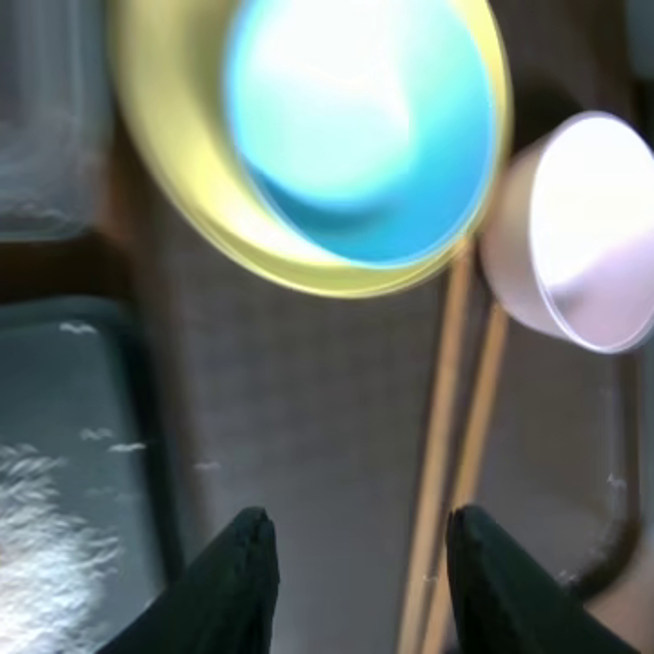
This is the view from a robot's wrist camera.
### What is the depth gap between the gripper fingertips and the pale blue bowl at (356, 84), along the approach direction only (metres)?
approx. 0.231 m

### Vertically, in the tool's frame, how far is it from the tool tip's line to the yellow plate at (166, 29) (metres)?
0.076 m up

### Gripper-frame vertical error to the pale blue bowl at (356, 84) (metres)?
0.053 m up

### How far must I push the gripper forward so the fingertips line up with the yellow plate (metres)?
approx. 0.184 m

